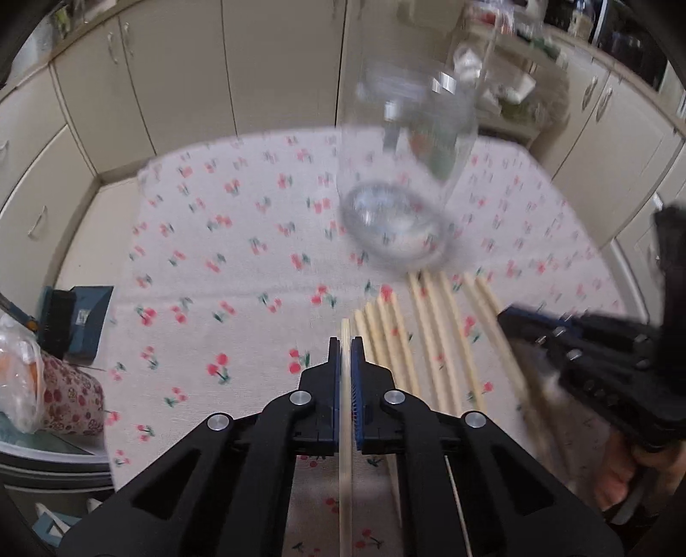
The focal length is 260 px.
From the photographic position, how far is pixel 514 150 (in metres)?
0.300

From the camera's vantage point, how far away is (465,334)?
0.526 ft

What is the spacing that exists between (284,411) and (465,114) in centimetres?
16.1

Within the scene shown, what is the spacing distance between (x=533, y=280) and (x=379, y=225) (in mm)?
147

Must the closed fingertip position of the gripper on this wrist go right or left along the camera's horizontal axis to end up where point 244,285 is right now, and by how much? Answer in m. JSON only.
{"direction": "left", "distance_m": 0.062}

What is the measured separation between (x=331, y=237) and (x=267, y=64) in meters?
0.819

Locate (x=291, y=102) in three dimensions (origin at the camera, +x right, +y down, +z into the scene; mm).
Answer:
(-175, -621, 766)

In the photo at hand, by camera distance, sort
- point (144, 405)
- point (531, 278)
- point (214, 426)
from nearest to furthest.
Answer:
point (214, 426) < point (144, 405) < point (531, 278)

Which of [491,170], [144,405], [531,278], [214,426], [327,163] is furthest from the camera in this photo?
[491,170]

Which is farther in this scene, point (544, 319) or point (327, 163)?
point (327, 163)

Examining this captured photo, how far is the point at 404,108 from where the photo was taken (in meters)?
0.107

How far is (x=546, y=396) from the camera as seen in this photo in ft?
0.448

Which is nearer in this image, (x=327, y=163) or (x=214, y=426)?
(x=214, y=426)

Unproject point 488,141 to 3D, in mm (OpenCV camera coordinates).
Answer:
(210, -197, 298)

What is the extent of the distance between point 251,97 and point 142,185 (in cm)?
72.9

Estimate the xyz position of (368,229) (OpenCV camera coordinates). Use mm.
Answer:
(20, -38, 195)

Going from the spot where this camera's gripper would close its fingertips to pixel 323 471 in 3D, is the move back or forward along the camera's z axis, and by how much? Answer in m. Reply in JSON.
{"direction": "back", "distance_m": 0.018}

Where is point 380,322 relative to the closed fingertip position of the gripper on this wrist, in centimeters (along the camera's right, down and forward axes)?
(2.5, -0.8, 3.0)

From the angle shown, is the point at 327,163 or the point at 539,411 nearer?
the point at 539,411

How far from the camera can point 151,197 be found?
195 millimetres

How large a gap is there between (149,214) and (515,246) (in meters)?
0.336

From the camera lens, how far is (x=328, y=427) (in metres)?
0.070

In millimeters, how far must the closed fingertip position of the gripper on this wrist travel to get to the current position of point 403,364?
44

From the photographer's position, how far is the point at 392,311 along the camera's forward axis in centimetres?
16.5

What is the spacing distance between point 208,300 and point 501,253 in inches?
9.21

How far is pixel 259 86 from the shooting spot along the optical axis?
2.259ft

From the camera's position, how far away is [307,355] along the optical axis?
14.6 cm
